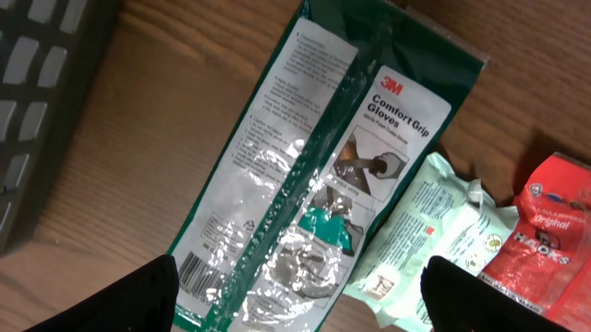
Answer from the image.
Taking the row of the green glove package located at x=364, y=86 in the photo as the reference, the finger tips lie below it.
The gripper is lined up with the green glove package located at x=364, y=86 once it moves 47 mm right and 30 mm up.
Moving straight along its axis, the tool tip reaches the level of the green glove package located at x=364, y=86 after 143 mm.
